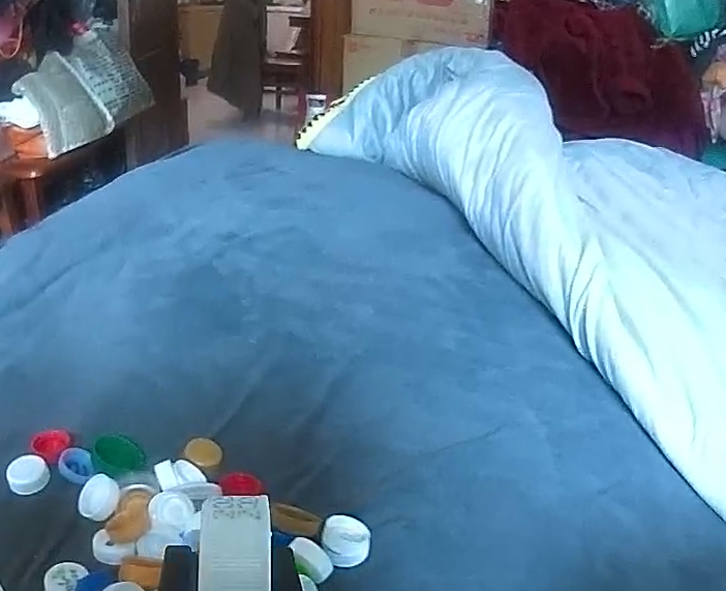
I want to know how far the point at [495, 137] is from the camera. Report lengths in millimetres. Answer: around 967mm
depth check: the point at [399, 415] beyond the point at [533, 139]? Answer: no
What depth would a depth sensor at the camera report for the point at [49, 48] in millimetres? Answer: around 1671mm
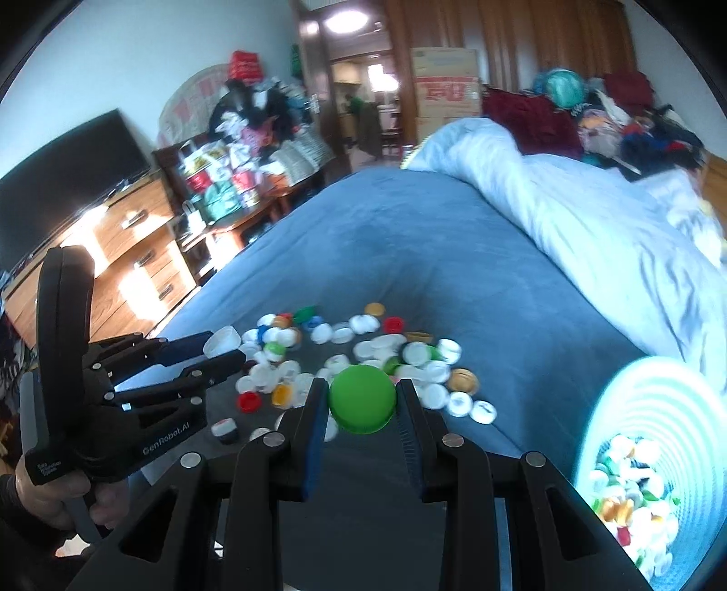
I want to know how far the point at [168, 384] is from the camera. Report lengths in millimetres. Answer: around 134mm
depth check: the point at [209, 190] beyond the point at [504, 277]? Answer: yes
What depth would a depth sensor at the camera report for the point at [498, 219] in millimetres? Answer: around 718mm
